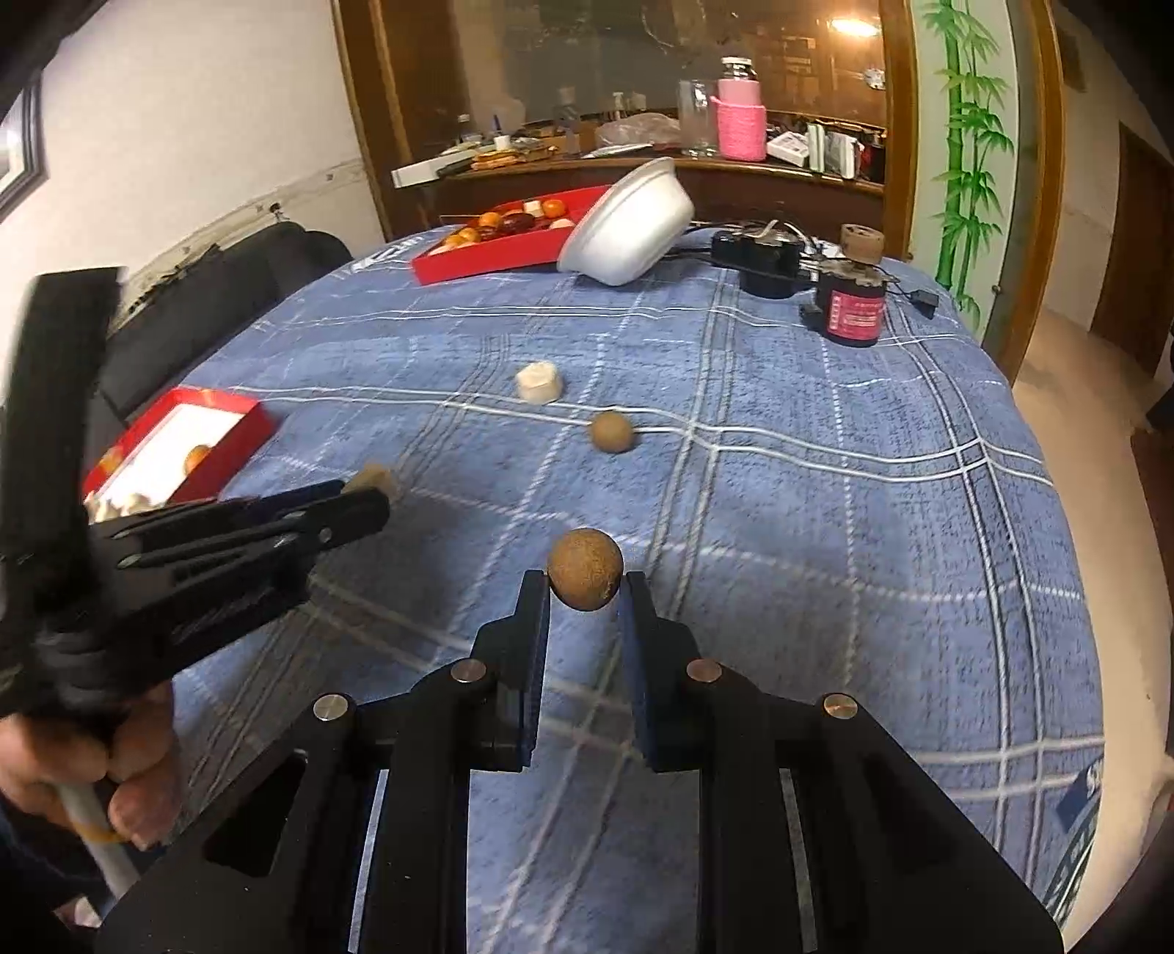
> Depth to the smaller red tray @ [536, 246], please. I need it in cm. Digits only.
41.2
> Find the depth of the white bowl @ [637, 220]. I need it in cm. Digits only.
30.9
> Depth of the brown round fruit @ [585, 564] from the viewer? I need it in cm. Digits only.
11.5
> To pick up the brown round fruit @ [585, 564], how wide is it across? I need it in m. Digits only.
0.020
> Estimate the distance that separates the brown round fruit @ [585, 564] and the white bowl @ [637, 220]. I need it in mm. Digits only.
299
